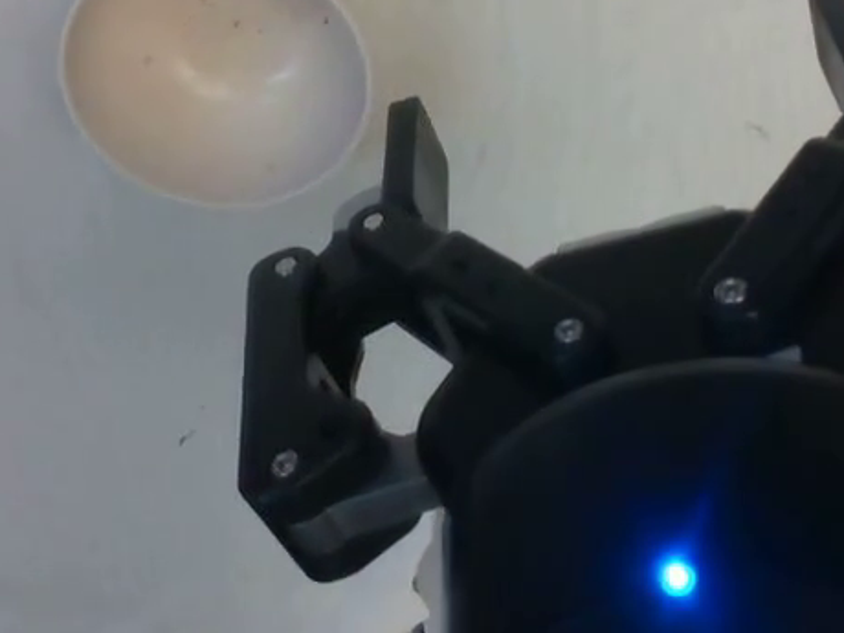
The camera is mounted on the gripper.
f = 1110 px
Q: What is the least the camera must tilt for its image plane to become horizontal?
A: about 41 degrees
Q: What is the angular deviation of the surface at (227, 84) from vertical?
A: about 65 degrees
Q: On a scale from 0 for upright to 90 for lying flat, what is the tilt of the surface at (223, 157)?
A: about 26 degrees
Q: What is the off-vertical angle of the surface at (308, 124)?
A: about 28 degrees
